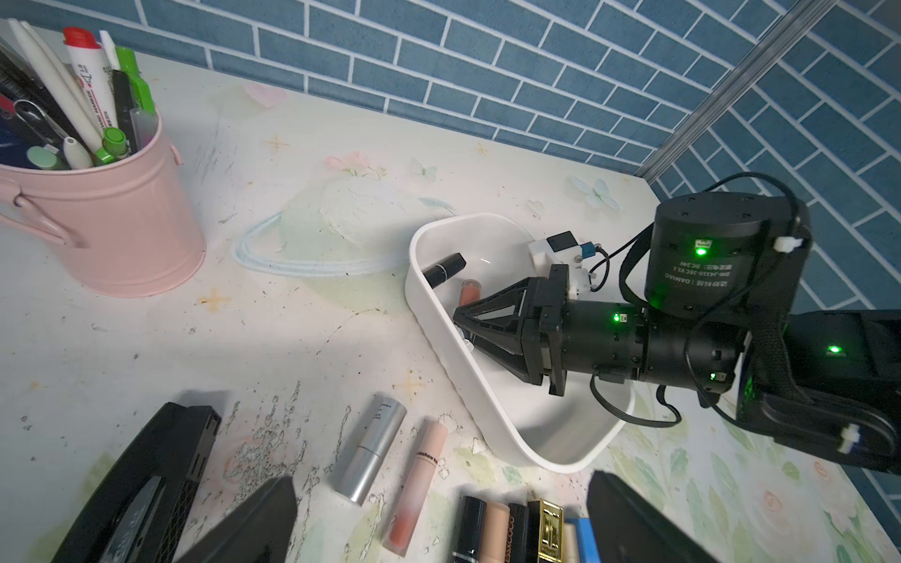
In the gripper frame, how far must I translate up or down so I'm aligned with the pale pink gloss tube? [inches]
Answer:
Down by 6.0 inches.
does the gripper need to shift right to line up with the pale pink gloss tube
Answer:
No.
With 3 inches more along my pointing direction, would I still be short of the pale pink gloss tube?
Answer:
Yes.
